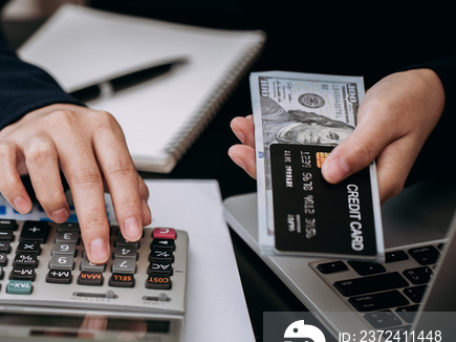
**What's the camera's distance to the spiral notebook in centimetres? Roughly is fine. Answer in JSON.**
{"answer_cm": 76}

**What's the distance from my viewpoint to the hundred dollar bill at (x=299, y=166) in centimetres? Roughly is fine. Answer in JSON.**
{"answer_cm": 52}

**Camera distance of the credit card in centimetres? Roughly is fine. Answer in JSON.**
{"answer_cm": 50}

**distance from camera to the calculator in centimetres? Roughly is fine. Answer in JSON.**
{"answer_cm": 51}

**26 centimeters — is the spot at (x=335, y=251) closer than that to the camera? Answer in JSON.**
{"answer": false}

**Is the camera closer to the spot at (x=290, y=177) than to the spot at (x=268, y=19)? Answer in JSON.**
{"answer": true}

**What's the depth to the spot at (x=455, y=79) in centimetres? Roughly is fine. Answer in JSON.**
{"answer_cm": 58}

